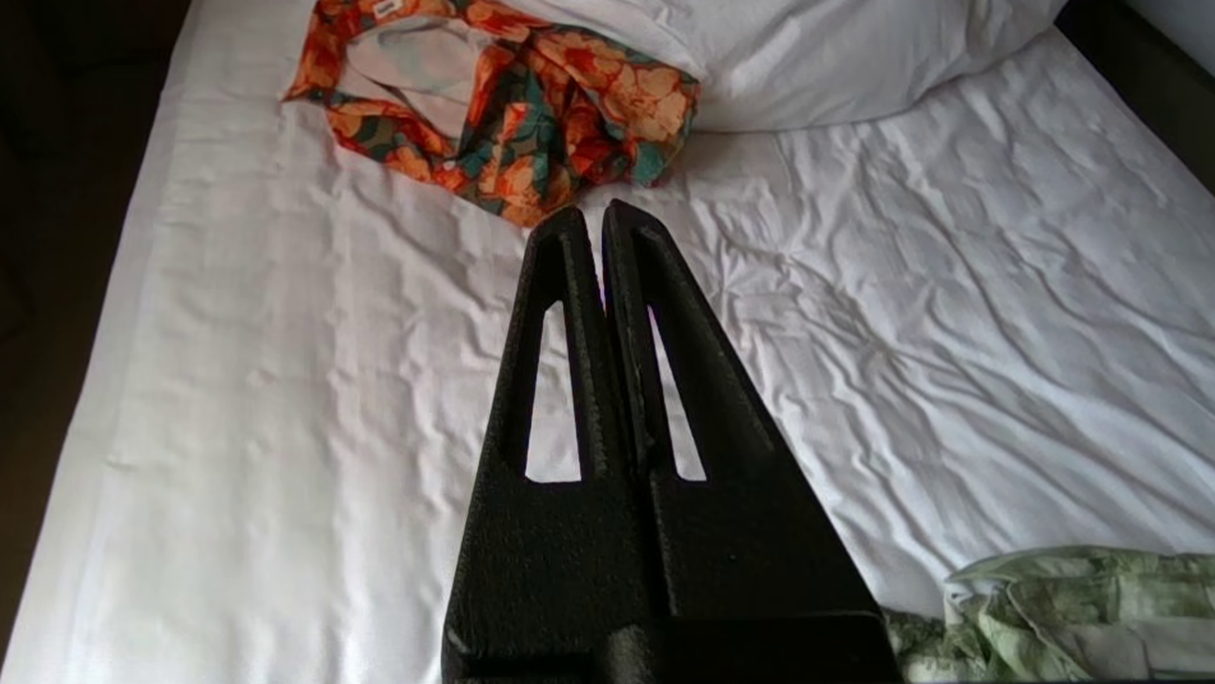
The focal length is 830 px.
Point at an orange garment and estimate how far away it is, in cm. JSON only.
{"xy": [496, 99], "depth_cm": 81.9}
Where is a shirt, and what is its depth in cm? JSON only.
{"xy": [1109, 611], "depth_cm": 56.7}
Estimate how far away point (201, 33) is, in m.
1.049
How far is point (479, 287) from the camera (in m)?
0.785
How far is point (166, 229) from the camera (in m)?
0.819
